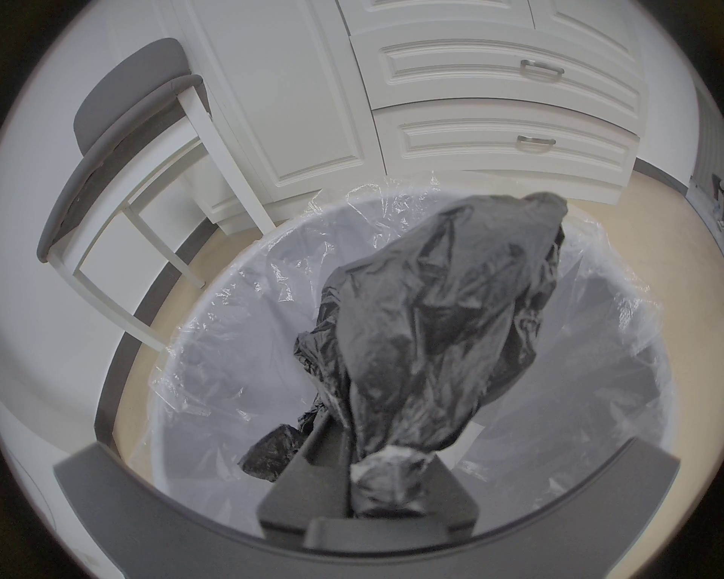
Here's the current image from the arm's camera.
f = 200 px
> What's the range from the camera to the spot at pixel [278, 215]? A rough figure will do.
68 cm, roughly.
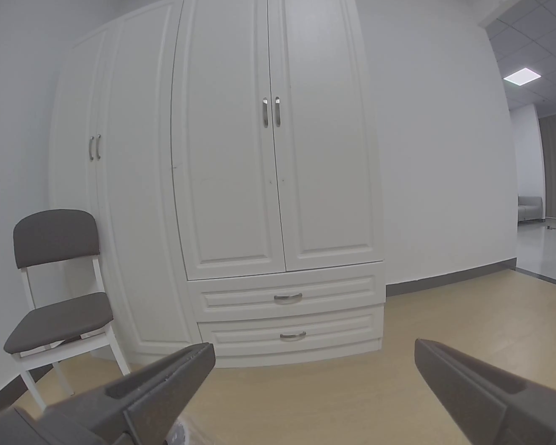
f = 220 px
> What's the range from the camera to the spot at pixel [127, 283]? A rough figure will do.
86 cm, roughly.
